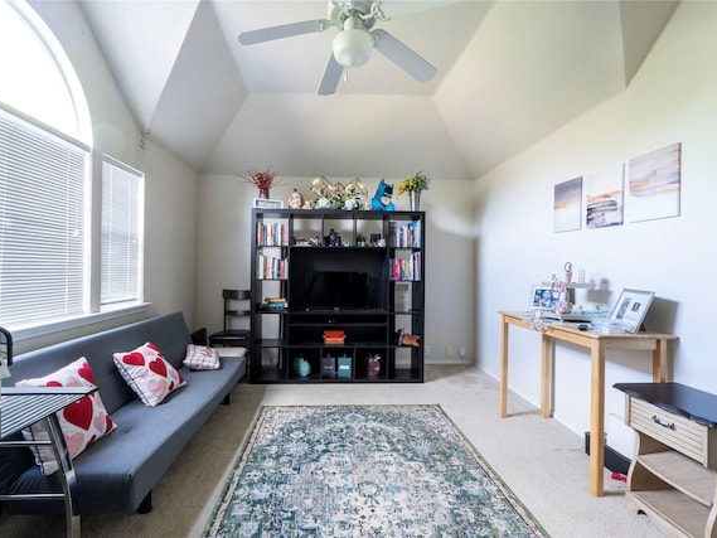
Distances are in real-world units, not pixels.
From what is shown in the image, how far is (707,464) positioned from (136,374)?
293cm

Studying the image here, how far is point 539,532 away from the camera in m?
1.54

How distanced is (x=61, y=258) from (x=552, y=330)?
3.28m

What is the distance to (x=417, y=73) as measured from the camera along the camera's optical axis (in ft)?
6.05

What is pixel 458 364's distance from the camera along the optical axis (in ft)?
13.6

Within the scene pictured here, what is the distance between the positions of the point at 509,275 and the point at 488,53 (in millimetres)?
2068

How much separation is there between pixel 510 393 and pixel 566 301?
4.60ft

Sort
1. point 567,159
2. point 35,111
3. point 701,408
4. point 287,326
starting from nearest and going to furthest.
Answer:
point 701,408 < point 35,111 < point 567,159 < point 287,326

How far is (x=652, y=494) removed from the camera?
64.6 inches

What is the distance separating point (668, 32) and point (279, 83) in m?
2.85

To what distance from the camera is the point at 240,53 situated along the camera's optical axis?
264cm

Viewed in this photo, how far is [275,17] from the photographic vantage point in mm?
2263

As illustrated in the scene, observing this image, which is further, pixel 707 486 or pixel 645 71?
pixel 645 71

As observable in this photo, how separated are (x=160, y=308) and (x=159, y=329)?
558mm

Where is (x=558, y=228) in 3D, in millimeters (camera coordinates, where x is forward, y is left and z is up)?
(2711, -1680, 341)

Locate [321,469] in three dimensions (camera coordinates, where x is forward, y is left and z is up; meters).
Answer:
(1.92, 0.23, -1.24)

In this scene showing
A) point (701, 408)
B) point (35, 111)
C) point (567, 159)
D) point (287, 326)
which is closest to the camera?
point (701, 408)

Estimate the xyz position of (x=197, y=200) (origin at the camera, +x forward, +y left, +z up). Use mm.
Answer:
(3871, 2075, 870)

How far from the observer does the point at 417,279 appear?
3.55 meters

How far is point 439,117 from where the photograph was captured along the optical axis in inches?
139

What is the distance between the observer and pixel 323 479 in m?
1.83

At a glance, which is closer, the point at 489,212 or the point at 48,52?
the point at 48,52

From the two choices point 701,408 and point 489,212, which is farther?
point 489,212
